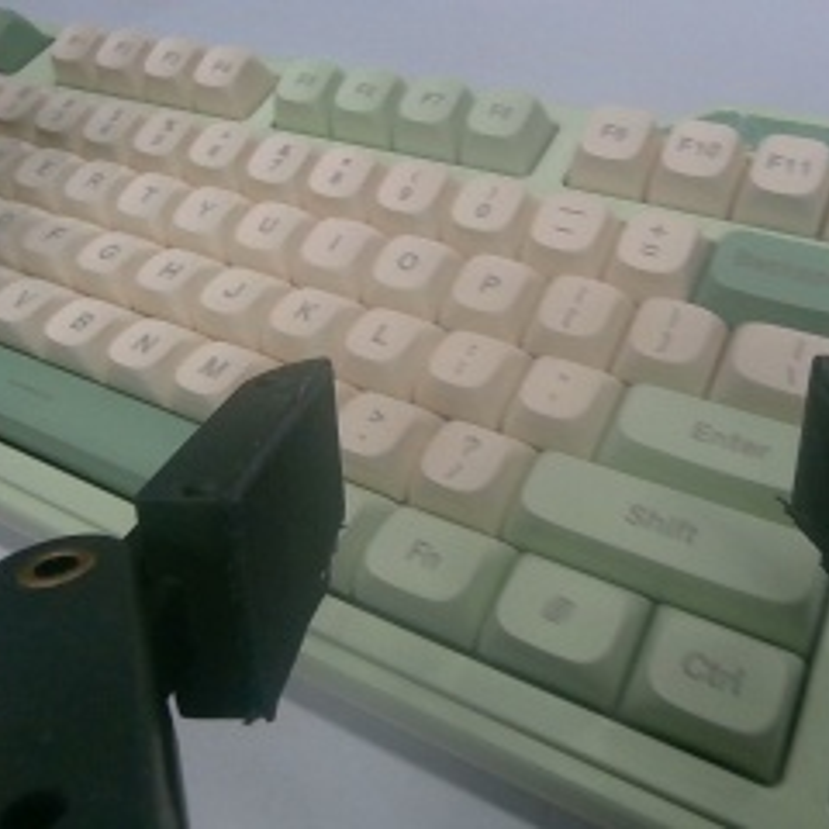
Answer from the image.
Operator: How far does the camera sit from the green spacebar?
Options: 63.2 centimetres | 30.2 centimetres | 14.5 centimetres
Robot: 14.5 centimetres
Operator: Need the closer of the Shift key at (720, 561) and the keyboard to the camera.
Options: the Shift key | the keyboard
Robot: the Shift key
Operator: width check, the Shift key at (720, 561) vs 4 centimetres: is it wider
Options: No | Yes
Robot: No
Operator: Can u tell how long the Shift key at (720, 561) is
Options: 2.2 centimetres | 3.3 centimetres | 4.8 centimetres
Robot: 4.8 centimetres
